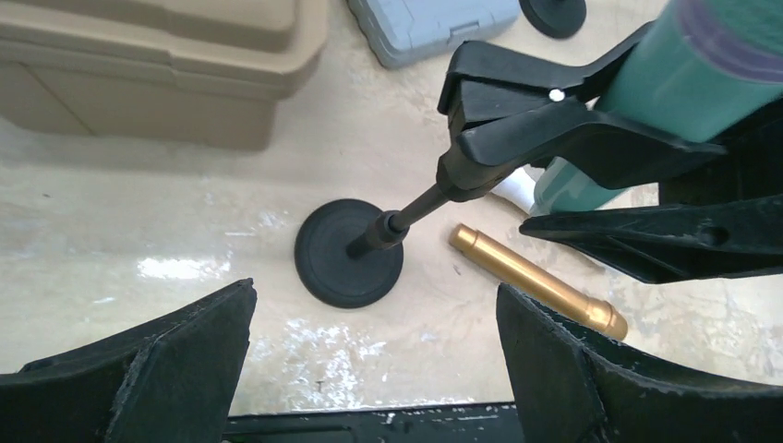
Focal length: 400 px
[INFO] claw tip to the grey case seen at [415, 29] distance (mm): 363
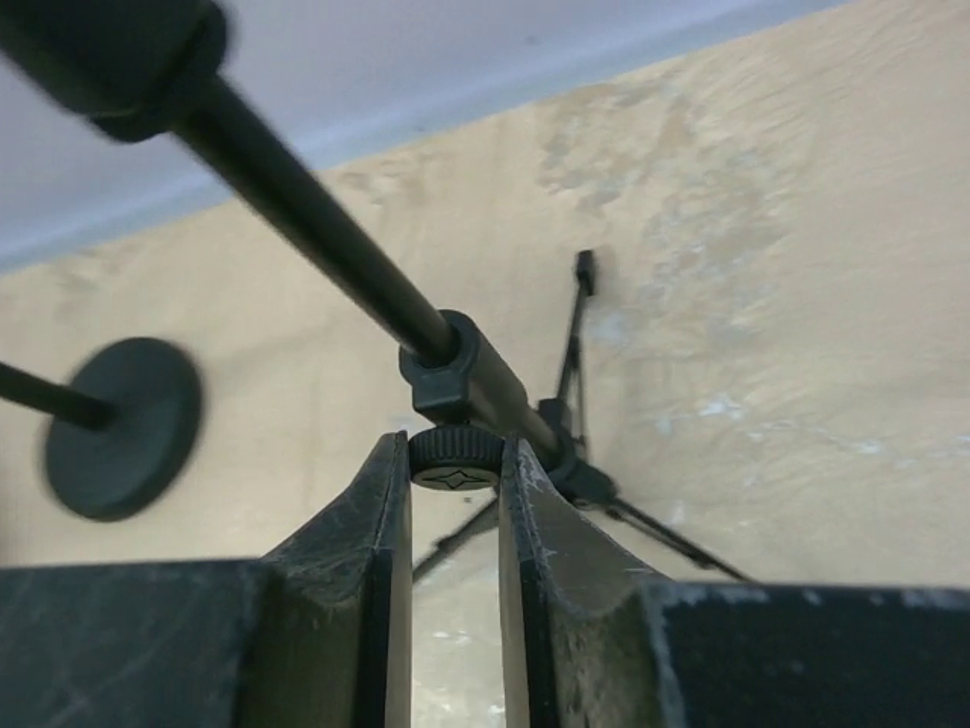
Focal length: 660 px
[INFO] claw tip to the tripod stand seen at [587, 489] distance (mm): 87
